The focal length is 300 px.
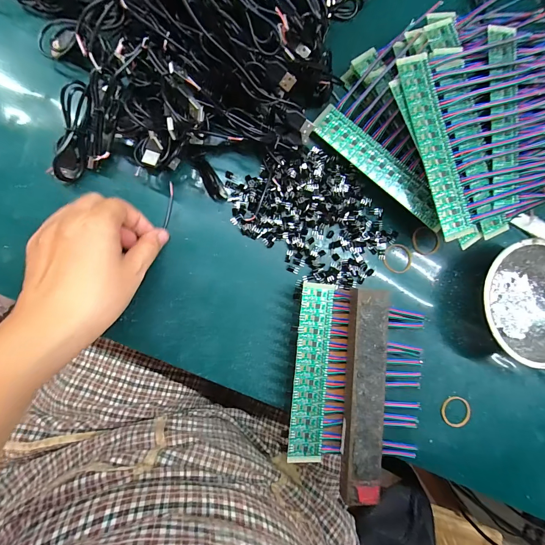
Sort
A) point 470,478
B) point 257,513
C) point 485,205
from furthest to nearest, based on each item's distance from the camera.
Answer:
point 470,478, point 485,205, point 257,513

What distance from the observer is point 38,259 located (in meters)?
0.207

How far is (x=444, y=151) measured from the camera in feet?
0.894

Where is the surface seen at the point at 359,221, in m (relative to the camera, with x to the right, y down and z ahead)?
(0.092, -0.054, 0.312)

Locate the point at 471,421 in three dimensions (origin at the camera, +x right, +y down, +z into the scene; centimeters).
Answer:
(21.5, 16.1, 32.2)

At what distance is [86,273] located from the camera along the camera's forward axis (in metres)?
0.203

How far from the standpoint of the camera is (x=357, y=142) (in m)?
0.302

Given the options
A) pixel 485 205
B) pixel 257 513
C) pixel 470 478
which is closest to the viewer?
pixel 257 513

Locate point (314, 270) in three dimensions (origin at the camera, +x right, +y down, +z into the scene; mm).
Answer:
(43, -2, 304)

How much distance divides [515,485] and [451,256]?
262 millimetres

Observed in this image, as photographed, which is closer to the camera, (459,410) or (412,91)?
(412,91)

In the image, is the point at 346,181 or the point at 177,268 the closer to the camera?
the point at 177,268

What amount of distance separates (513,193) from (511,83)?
102 mm

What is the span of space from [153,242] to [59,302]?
8.7 cm

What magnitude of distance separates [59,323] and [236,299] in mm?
145

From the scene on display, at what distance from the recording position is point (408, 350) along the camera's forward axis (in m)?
0.306

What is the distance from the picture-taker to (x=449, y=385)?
320mm

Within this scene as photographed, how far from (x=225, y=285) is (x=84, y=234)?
0.416ft

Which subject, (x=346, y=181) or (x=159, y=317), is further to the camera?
(x=346, y=181)

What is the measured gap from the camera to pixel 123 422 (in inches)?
13.40

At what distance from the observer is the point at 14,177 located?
0.272 metres

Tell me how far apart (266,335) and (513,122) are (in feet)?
1.014

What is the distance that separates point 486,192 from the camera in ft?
0.927
